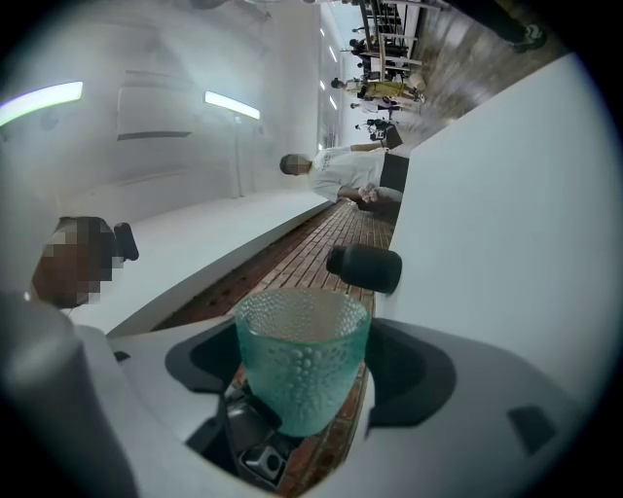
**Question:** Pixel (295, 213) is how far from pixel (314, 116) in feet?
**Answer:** 9.0 ft.

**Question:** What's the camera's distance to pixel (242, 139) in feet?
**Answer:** 6.5 ft.

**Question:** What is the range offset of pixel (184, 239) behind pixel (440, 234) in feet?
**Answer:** 1.8 ft.

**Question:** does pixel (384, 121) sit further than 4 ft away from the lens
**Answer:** Yes.

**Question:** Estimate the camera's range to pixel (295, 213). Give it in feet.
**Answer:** 4.2 ft.

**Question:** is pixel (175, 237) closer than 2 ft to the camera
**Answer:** No.

